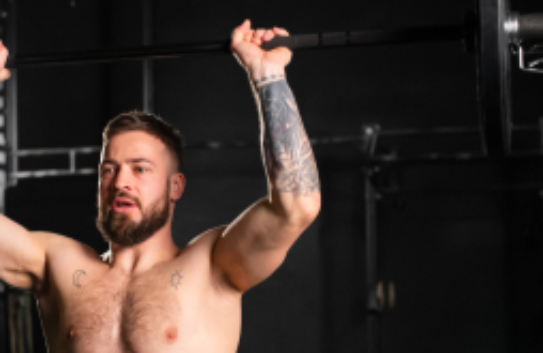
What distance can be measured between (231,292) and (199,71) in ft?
15.0

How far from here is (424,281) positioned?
20.5 ft

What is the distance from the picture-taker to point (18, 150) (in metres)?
6.25

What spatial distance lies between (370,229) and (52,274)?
10.6 feet

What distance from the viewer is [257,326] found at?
636cm

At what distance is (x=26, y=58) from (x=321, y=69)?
4.34m

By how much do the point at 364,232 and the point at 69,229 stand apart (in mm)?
1839

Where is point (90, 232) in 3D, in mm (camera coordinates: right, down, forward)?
(-1127, 346, 6639)

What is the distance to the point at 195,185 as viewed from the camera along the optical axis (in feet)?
21.5

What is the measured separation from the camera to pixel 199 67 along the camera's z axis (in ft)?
21.9

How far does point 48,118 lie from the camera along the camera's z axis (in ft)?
22.3

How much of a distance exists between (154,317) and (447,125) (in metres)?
4.46

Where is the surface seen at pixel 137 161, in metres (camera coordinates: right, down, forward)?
(-0.27, -0.03, 2.19)

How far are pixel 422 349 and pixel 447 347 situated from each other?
14 cm

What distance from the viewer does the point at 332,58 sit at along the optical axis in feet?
21.2

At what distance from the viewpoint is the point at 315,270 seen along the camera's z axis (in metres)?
6.36

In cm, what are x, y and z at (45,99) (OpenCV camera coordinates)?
(-144, -49, 680)

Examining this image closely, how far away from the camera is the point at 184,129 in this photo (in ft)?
21.8
